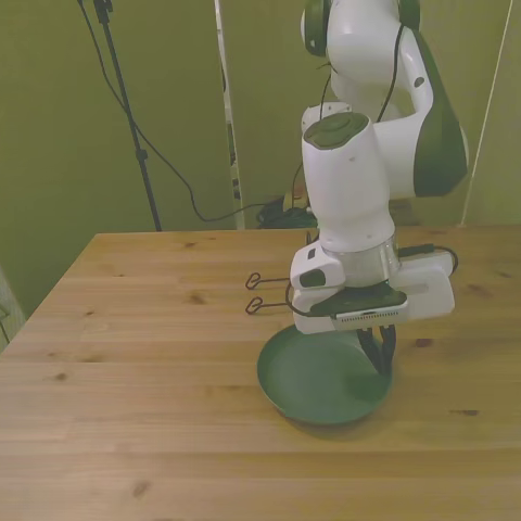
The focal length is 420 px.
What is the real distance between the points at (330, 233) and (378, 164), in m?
0.088
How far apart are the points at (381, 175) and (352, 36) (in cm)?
26.9
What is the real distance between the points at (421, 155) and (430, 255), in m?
0.113
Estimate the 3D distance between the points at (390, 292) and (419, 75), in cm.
27.1
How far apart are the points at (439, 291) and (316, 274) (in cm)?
14.5
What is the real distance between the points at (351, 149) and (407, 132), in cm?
10.5
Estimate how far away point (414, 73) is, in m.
0.529
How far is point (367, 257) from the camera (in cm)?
45.3
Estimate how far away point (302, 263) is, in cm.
50.4
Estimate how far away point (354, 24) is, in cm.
57.9
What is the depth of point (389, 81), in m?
0.601
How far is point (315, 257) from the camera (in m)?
0.496
